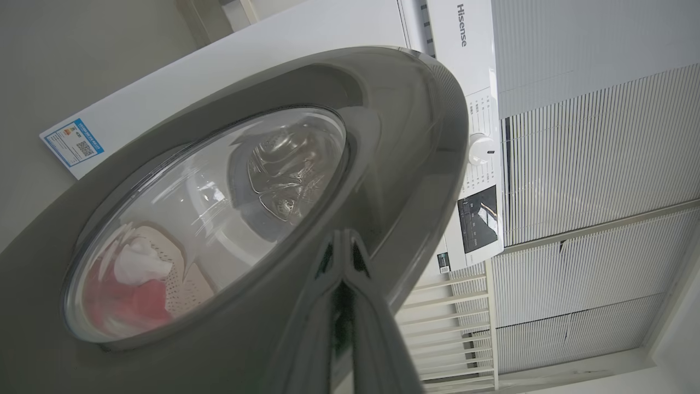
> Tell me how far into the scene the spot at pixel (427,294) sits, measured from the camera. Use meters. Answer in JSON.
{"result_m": 2.073}
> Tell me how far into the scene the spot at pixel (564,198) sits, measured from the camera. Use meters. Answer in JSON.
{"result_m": 1.636}
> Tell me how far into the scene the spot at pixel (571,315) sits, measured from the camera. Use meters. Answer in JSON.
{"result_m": 2.206}
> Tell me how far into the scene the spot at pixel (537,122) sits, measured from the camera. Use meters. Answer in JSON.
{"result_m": 1.412}
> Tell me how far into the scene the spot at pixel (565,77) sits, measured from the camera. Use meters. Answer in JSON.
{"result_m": 1.285}
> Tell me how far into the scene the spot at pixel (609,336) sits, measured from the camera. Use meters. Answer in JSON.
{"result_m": 2.324}
